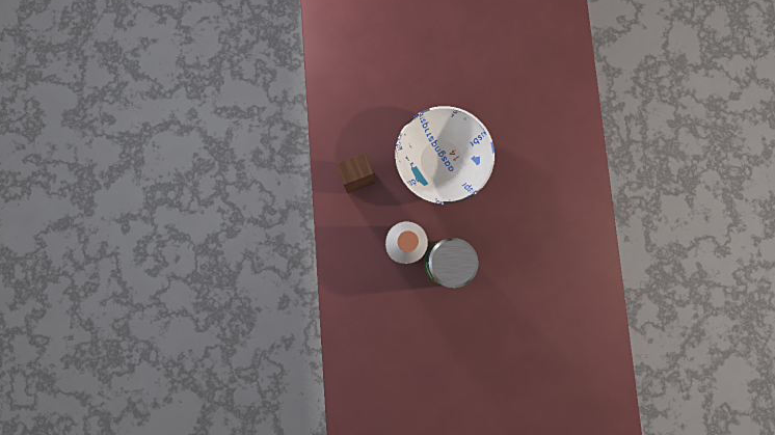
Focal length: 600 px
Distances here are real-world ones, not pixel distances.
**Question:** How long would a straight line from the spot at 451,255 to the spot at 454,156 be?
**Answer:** 20.1 cm.

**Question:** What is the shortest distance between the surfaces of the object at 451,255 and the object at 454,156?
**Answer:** 5.6 cm.

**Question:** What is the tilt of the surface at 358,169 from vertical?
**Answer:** 90°.

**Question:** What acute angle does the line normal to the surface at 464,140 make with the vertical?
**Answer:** 44°.

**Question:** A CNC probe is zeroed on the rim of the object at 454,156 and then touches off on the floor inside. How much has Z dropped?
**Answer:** 5.9 cm.

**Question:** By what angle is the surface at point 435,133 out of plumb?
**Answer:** 48°.

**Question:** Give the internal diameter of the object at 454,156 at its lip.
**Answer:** 15.2 cm.

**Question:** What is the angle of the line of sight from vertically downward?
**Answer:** 5°.

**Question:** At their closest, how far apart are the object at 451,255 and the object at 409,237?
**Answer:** 0.7 cm.

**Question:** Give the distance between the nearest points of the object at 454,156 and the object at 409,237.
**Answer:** 4.5 cm.

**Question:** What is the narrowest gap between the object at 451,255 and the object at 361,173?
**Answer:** 14.2 cm.

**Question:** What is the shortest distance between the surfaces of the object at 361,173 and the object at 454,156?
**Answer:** 4.0 cm.

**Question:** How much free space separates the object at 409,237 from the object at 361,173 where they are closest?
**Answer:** 8.3 cm.

